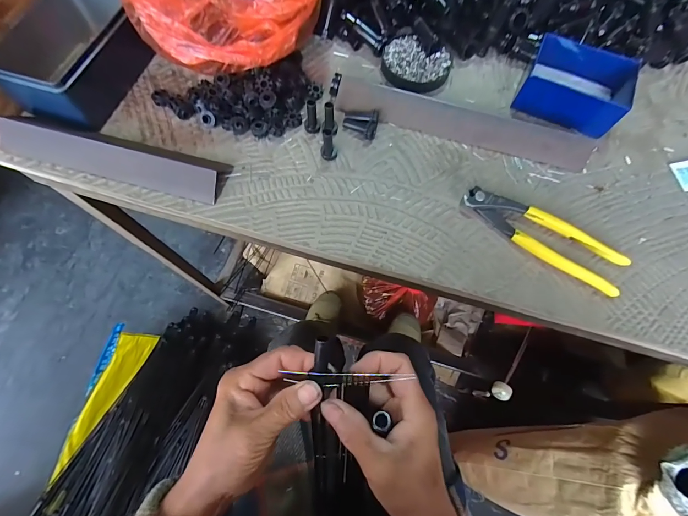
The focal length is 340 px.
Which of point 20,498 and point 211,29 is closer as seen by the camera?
point 211,29

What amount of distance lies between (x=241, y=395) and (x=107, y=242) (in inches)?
50.23

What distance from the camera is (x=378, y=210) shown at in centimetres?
34.9

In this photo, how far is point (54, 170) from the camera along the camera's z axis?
0.360m

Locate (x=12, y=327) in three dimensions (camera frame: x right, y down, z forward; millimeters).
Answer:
(-1117, 235, 1137)

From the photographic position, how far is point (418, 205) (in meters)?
0.352

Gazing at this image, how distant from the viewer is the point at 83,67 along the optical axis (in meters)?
0.338

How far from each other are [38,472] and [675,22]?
5.489ft

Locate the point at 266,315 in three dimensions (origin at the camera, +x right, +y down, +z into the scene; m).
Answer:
(-0.256, 0.190, 1.114)

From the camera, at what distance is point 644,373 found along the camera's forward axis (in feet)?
2.733

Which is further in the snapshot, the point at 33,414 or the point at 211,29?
the point at 33,414

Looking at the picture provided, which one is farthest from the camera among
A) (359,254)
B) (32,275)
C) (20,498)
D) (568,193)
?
(32,275)

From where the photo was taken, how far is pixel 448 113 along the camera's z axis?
1.286ft

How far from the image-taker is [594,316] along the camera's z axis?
1.035 feet

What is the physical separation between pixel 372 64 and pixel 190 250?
1.033 m

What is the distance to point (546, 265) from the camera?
13.04 inches

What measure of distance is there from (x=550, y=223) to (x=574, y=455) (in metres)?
0.453

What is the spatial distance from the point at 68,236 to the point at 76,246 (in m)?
0.057

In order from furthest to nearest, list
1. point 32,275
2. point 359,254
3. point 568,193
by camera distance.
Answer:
1. point 32,275
2. point 568,193
3. point 359,254

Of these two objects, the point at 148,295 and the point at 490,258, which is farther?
the point at 148,295

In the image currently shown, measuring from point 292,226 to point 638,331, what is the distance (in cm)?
34.1

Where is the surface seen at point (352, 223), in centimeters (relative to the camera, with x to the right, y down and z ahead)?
(0.9, -3.5, 34.2)

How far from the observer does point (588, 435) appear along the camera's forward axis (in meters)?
0.548
